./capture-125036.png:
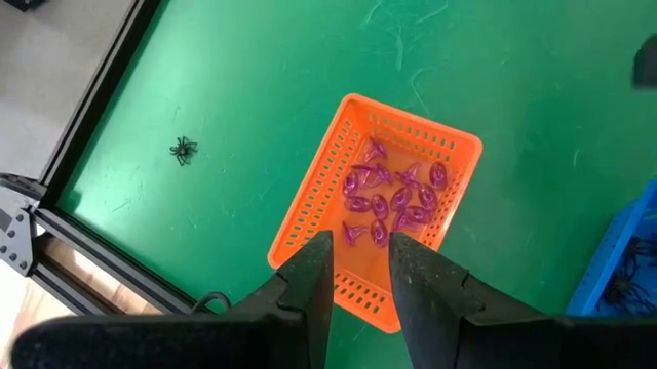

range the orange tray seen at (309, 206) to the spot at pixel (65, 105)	166.9cm
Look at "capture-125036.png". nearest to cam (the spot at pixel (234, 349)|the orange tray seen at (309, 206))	the spot at pixel (234, 349)
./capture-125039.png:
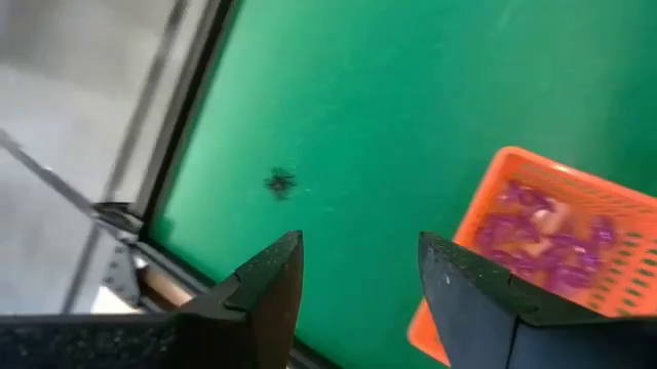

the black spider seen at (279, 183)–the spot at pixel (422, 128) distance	14.9cm
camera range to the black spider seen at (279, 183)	34.0cm
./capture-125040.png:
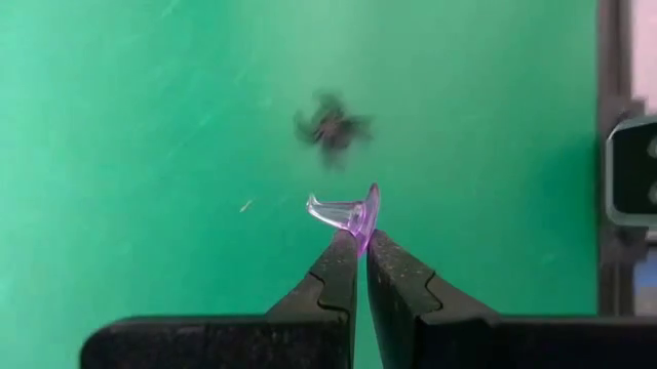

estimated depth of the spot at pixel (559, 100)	16.2cm
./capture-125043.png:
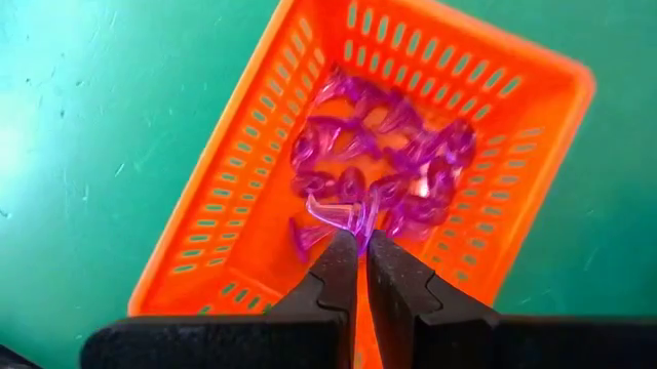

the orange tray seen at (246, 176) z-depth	14.8cm
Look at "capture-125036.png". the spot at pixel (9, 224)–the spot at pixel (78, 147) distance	11.9cm
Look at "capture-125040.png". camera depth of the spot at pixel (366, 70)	15.6cm
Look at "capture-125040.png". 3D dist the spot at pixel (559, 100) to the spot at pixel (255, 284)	17.0cm
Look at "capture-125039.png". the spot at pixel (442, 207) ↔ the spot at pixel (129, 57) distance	173.8cm
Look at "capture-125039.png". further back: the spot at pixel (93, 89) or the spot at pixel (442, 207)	the spot at pixel (93, 89)
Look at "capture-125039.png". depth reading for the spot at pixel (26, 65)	179.5cm
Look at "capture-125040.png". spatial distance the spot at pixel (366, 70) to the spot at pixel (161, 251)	12.3cm
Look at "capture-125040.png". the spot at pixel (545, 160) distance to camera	16.0cm
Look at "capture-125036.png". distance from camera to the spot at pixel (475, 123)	29.4cm
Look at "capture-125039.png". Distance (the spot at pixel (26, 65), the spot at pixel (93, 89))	55.7cm
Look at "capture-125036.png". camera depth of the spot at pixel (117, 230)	37.5cm
